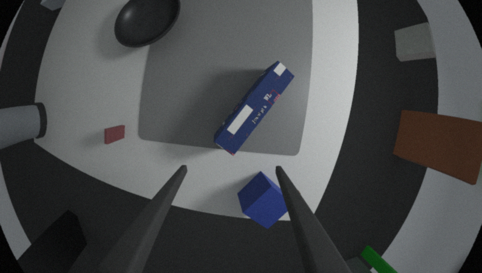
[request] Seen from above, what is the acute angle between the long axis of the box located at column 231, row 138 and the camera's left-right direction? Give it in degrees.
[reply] 52
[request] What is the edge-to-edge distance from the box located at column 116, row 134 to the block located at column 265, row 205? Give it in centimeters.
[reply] 21.9
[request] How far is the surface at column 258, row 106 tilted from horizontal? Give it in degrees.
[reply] 0
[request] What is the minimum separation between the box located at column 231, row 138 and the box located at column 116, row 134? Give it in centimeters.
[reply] 15.4
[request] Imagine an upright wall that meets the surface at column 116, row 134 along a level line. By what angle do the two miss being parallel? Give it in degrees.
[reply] 0
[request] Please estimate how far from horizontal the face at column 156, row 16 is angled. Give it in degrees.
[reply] 0
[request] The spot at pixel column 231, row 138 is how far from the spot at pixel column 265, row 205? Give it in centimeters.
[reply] 10.9
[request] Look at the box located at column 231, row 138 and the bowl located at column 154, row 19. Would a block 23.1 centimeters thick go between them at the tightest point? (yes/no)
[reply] no
